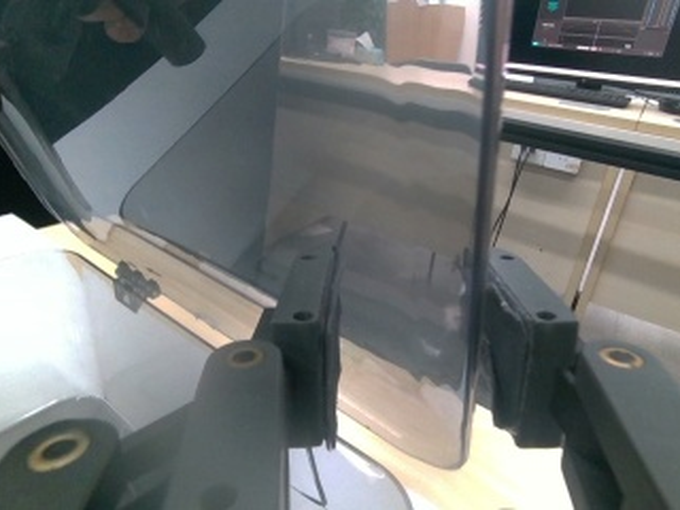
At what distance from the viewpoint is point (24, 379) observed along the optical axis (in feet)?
0.85

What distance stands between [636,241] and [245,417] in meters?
1.30

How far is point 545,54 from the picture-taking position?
1390 millimetres

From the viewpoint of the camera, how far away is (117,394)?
27.2 centimetres

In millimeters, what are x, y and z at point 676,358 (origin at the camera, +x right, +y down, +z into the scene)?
(1084, 332, 1425)

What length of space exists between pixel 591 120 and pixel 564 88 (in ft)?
1.22

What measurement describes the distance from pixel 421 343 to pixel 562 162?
1196 millimetres

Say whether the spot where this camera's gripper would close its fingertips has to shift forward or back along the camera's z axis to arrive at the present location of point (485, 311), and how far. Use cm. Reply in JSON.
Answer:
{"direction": "back", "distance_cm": 2.7}

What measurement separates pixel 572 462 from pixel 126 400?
258 mm

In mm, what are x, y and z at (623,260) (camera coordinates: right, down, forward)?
(730, 14, 1149)

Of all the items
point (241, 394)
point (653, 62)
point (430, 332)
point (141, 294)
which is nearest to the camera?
point (241, 394)

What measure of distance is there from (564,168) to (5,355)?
118.3cm

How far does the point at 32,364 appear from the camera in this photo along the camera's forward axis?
26.0cm

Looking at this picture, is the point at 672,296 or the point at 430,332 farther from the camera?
the point at 672,296

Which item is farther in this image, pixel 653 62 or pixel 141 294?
pixel 653 62

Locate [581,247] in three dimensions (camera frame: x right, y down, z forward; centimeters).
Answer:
(64.1, -2.0, 119.4)

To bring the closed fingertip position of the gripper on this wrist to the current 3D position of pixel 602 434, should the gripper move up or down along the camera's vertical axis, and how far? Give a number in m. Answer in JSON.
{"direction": "down", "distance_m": 0.017}

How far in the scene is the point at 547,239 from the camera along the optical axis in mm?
1229

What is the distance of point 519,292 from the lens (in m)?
0.08

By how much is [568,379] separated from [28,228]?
0.53 metres

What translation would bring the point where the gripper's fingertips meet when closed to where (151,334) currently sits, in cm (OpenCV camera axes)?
(-10.1, 3.1, 10.6)

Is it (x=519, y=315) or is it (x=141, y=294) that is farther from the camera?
(x=141, y=294)

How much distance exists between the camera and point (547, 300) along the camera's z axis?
76 millimetres

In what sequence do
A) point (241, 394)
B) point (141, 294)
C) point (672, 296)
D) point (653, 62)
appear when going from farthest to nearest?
point (653, 62), point (672, 296), point (141, 294), point (241, 394)

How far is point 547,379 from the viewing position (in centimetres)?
7.3

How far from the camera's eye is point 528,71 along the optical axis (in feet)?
4.72

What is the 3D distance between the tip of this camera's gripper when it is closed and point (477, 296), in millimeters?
33
